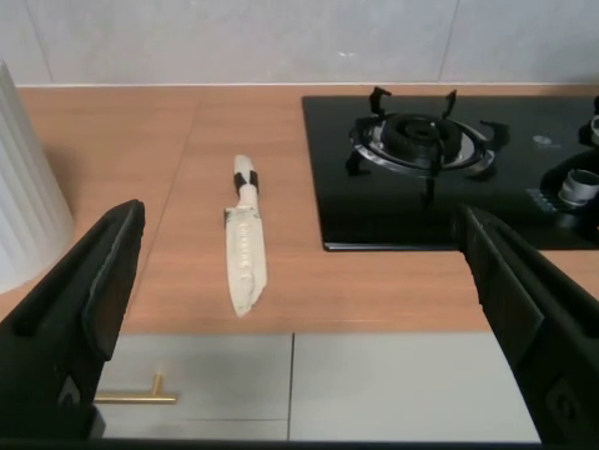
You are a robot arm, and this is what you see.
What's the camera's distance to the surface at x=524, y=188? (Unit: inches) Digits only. 23.3
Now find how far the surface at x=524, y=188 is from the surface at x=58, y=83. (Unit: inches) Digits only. 35.4
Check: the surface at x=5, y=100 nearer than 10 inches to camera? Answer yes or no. no
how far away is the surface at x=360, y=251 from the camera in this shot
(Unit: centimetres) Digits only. 47.3
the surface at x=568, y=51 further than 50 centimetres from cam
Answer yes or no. yes
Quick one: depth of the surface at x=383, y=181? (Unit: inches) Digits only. 22.9
